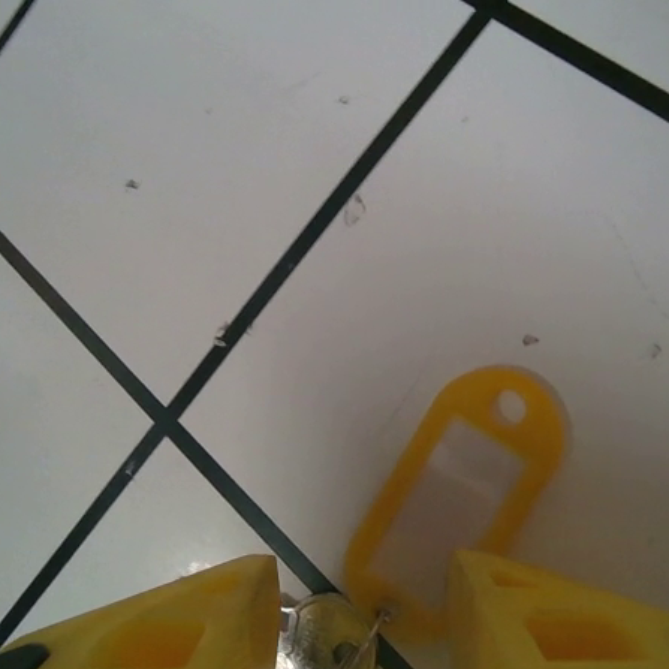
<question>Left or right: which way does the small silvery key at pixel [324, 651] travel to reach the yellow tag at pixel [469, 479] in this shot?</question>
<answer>right</answer>
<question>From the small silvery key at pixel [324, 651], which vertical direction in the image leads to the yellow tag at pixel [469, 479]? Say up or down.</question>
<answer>up</answer>
